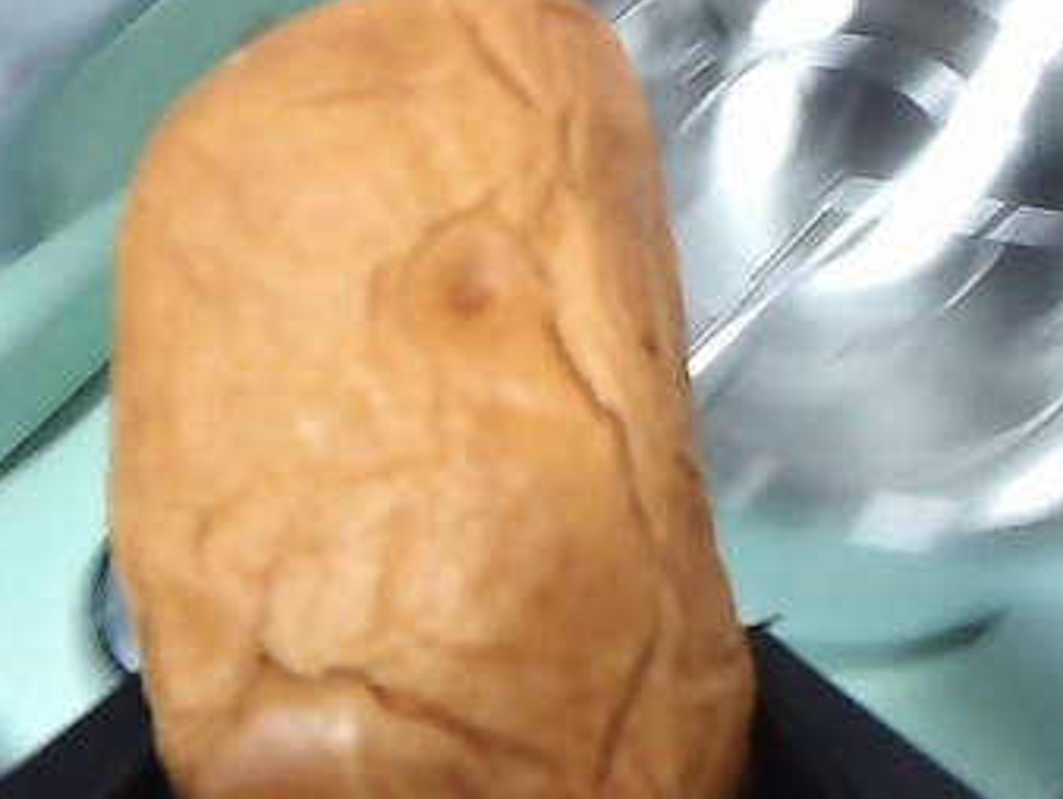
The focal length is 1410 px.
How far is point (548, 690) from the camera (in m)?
0.096
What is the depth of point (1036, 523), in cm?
18.3
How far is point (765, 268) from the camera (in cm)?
25.9
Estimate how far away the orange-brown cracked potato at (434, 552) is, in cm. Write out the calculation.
Physical span ≈ 4.2 cm
Edges: (136, 608), (705, 503)
Span in the image = √((705 − 136)² + (608 − 503)²) = 579 px
Depth = focal length × physical span / span in the image = 1410 × 4.2 / 579 = 10.2 cm
